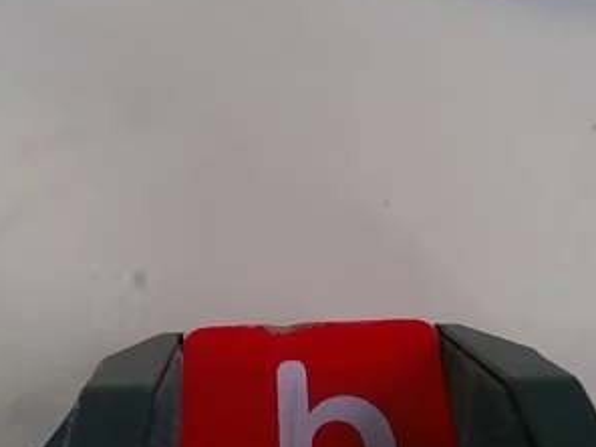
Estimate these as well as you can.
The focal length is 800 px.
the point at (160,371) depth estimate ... 8 centimetres
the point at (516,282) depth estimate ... 13 centimetres
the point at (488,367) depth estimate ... 8 centimetres
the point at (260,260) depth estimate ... 13 centimetres
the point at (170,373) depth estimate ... 9 centimetres
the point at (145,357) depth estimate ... 9 centimetres
